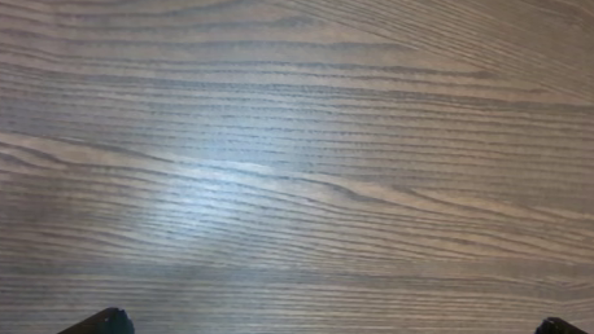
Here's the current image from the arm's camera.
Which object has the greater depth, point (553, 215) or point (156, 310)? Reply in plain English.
The more distant is point (553, 215).
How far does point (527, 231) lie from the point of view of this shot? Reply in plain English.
Depth: 15 in.
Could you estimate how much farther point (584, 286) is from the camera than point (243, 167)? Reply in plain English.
Just about 4 in.
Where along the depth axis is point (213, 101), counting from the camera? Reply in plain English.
Estimated at 12 in.
